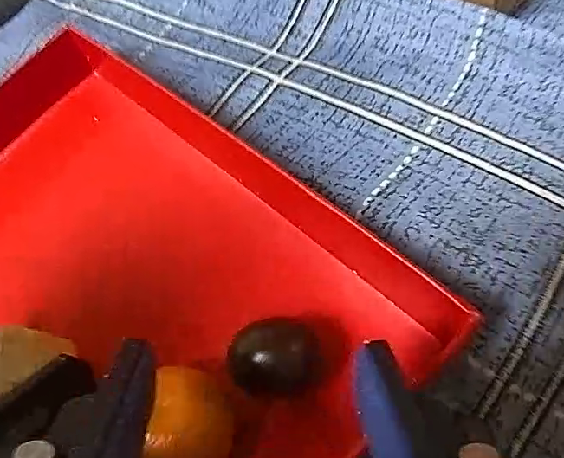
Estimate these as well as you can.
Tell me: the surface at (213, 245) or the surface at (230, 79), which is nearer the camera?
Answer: the surface at (213, 245)
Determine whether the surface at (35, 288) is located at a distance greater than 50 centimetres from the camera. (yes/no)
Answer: no
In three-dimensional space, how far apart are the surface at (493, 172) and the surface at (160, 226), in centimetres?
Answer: 12.9 centimetres
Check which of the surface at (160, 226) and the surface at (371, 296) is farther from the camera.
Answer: the surface at (160, 226)
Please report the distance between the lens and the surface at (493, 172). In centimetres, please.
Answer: 18.6 centimetres
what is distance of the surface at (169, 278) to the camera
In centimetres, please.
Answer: 19.2 centimetres
